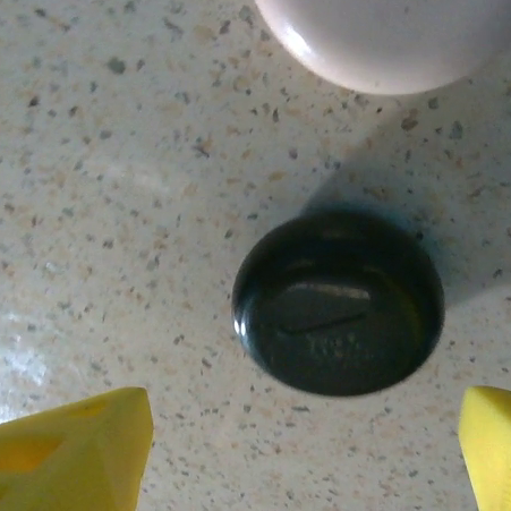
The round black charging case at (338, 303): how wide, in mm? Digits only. 47
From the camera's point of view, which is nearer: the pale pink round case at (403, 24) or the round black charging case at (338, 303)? pale pink round case
